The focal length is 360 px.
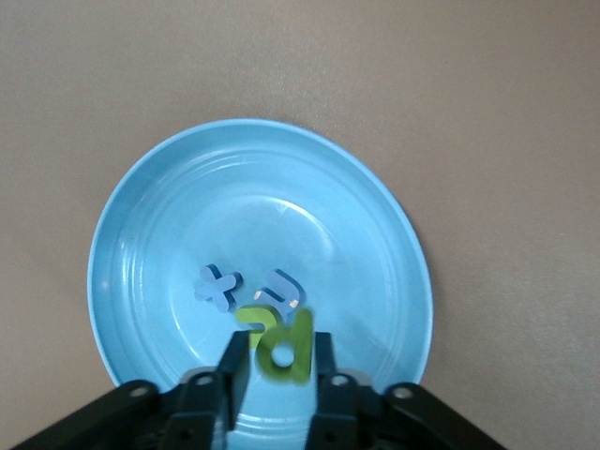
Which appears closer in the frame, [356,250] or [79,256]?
[356,250]

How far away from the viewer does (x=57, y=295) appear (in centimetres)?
25.6

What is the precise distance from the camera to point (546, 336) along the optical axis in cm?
18.6

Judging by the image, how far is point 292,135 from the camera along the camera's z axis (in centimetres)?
18.6

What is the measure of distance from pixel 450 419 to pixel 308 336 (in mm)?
72

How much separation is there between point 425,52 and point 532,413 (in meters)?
0.20

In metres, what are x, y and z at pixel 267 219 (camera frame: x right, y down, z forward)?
(-0.020, -0.005, 0.207)

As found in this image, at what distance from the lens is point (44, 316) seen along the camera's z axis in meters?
0.26

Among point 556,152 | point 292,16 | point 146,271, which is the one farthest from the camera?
point 146,271

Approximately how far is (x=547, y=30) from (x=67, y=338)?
0.35m

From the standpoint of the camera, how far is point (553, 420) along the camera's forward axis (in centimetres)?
18.9

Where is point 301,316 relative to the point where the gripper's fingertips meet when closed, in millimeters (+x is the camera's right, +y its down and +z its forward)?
(10, -22, 4)

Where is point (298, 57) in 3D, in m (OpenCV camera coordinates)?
(-0.002, -0.095, 0.201)

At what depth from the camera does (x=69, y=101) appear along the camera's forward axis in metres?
0.24

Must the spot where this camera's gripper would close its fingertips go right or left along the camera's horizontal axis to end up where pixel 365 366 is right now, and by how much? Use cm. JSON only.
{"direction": "right", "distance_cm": 4.4}

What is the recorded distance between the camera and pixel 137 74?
225mm

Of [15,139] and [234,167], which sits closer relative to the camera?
[234,167]

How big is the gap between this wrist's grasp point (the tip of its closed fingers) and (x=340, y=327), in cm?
5.0

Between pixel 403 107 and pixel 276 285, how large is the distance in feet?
0.39

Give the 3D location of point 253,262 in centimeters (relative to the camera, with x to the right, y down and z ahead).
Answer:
(-2.9, 1.9, 21.1)

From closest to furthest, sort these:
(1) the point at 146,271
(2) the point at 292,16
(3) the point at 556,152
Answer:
(3) the point at 556,152 < (2) the point at 292,16 < (1) the point at 146,271

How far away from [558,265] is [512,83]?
94mm

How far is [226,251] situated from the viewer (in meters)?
0.21

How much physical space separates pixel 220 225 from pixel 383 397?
0.451 ft

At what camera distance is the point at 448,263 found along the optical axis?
0.634ft

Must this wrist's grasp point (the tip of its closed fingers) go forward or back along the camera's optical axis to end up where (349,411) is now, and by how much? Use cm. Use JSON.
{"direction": "back", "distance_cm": 6.8}

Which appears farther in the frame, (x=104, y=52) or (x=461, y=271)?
(x=104, y=52)
